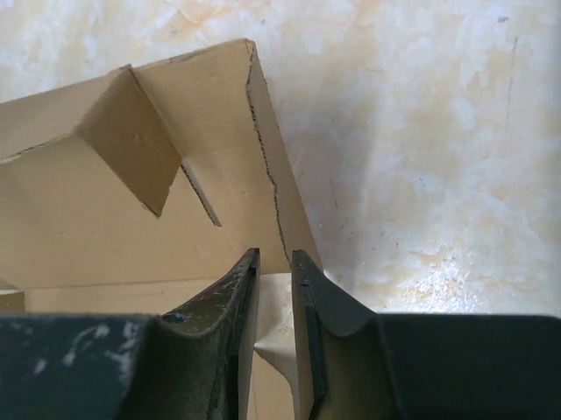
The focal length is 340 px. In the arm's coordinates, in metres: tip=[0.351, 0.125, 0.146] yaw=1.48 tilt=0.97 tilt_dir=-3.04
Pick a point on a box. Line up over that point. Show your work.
Box: at (145, 174)
Where the gripper would land: (318, 249)
Error right in the picture: about -0.069 m
Error up in the picture: about 0.041 m
Picture right, in the arm's axes = (cos(yaw), sin(yaw)) = (cos(1.48), sin(1.48)) = (0.091, 0.996)
Picture up, in the arm's axes = (-sin(yaw), cos(yaw)) = (-0.996, 0.091)
Move = error right * picture right + error up * picture up = -0.069 * (0.091, 0.996) + 0.041 * (-0.996, 0.091) = (-0.047, -0.065) m
Goal = tip + move = (0.351, 0.125) + (-0.047, -0.065) = (0.304, 0.060) m
Distance to move = sqrt((-0.047)^2 + (-0.065)^2) = 0.080 m
Lined up to begin with (within 0.02 m)? 0.080 >= 0.02, so no
